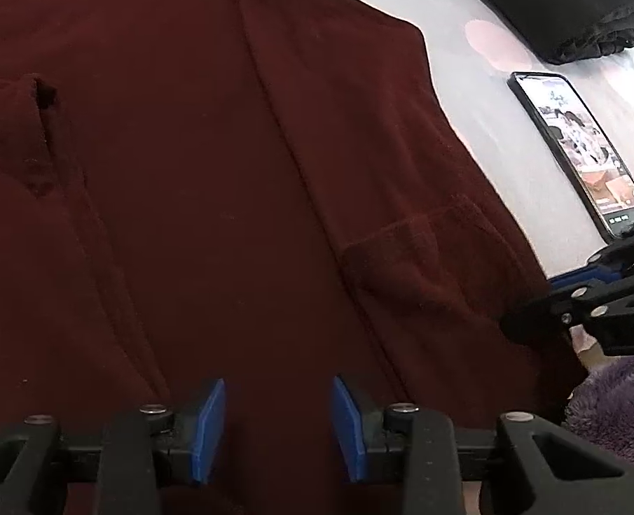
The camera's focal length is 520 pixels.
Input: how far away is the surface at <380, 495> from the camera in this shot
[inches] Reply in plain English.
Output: From the lens, the surface at <380, 495> is about 7.5 inches away.
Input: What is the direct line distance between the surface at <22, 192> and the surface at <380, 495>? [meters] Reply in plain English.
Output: The segment joining the surface at <22, 192> and the surface at <380, 495> has a length of 0.198 meters.
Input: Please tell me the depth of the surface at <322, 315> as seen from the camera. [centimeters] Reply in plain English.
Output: The depth of the surface at <322, 315> is 21.9 centimeters.
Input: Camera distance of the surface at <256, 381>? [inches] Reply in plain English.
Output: Measured from the camera, the surface at <256, 381> is 7.8 inches away.
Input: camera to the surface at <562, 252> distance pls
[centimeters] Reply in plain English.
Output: In camera coordinates, the surface at <562, 252> has a depth of 29.7 centimeters.
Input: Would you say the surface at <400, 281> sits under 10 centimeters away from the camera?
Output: No.
